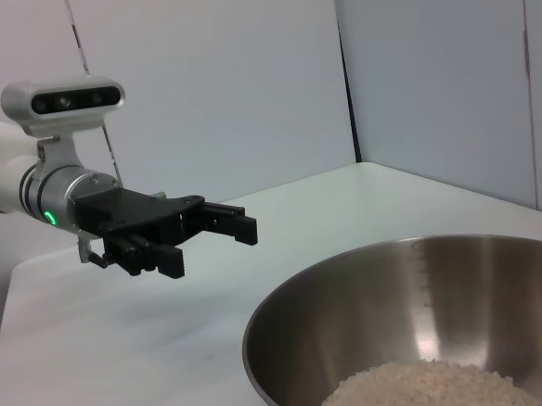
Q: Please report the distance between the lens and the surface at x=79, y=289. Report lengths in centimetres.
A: Roughly 69.3 centimetres.
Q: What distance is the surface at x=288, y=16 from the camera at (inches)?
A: The surface at x=288, y=16 sits about 35.5 inches away.
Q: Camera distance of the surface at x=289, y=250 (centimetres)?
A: About 68.6 centimetres.
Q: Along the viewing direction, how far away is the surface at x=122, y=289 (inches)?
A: Depth: 26.3 inches.
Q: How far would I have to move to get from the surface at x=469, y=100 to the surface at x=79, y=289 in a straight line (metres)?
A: roughly 0.535 metres
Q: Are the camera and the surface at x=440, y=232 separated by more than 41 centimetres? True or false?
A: true
